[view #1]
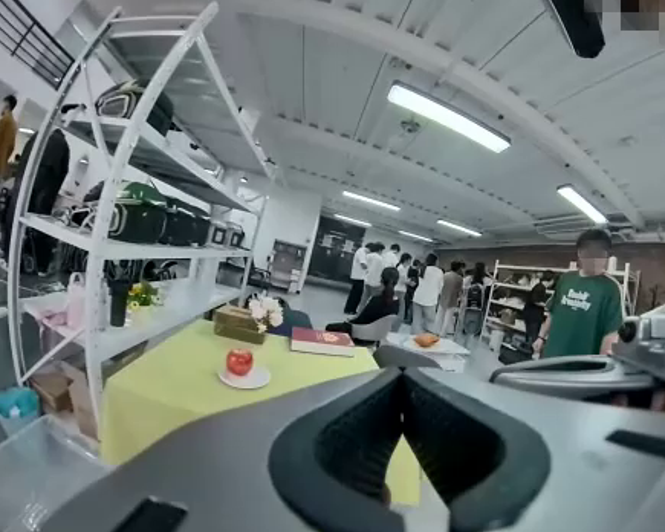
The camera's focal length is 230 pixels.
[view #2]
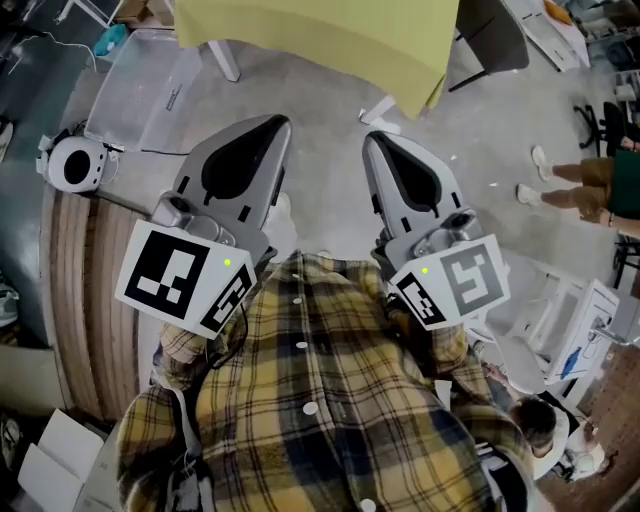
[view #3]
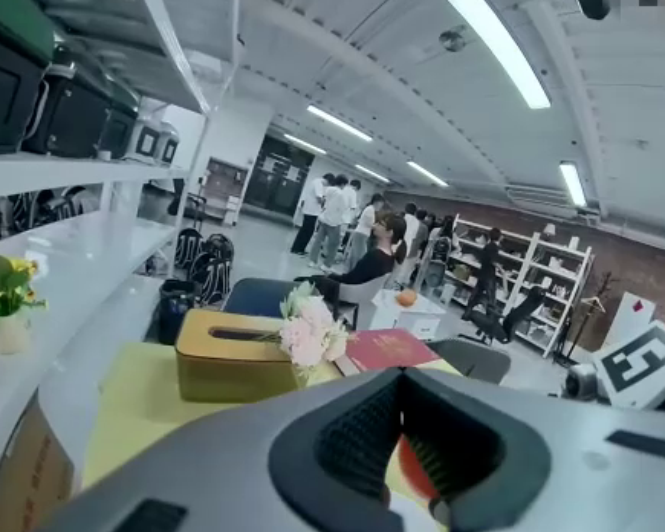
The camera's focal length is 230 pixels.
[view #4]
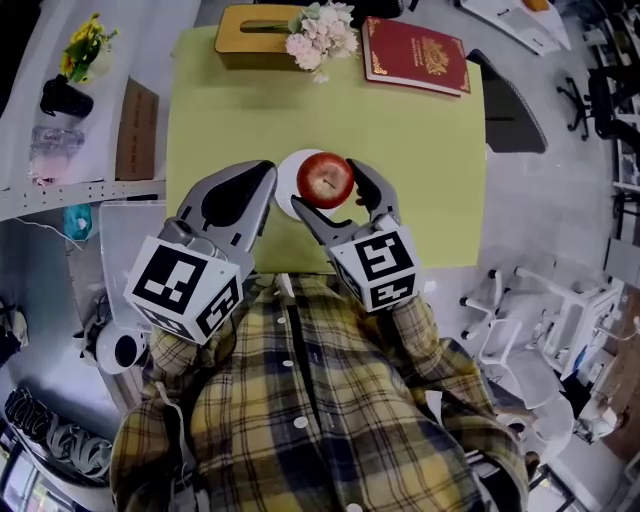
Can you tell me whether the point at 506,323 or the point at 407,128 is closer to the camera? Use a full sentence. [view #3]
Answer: The nearer to the camera, of the point at 506,323 and the point at 407,128, is the point at 506,323.
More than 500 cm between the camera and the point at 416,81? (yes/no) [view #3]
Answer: No
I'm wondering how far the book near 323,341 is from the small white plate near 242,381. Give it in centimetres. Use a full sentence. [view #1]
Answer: The real-world distance between the small white plate near 242,381 and the book near 323,341 is approximately 41 cm.
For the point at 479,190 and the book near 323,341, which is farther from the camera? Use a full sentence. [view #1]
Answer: Measured from the camera, the farther of the point at 479,190 and the book near 323,341 is the point at 479,190.
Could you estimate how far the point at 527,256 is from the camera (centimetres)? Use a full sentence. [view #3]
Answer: The range from the camera to the point at 527,256 is 310 cm.
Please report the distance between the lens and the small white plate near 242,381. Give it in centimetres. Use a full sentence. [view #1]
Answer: From where the picture was taken, the small white plate near 242,381 is about 64 cm away.
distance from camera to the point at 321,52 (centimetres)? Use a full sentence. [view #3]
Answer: The point at 321,52 has a depth from the camera of 228 cm.
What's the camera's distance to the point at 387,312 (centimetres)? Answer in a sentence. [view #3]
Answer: The camera's distance to the point at 387,312 comes out to 204 cm.
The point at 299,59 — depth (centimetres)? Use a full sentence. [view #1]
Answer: From the look of it, the point at 299,59 is 182 cm from the camera.
